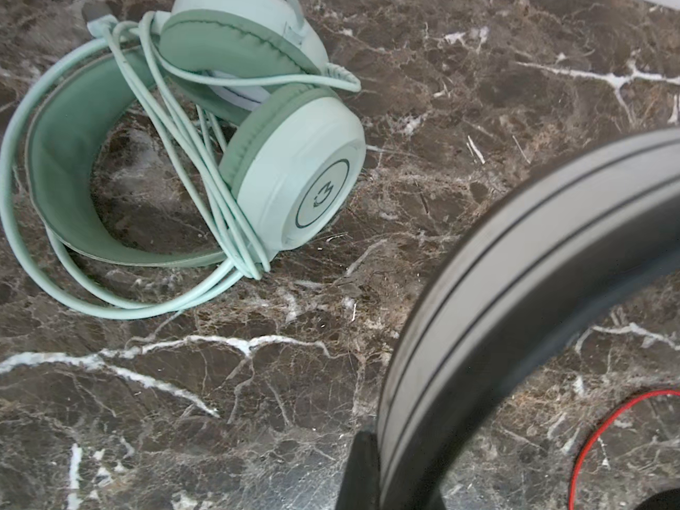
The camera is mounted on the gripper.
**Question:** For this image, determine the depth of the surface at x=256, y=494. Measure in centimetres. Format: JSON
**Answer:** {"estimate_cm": 25.5}

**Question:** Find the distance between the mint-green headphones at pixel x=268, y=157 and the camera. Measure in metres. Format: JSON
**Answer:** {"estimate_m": 0.188}

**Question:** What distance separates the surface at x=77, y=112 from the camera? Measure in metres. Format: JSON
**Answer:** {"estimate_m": 0.256}

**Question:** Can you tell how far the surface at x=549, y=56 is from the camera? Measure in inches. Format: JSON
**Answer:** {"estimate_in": 12.1}

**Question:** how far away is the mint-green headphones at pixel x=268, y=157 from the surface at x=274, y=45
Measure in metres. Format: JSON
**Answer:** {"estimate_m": 0.063}

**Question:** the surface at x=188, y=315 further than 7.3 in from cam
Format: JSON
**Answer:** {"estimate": true}

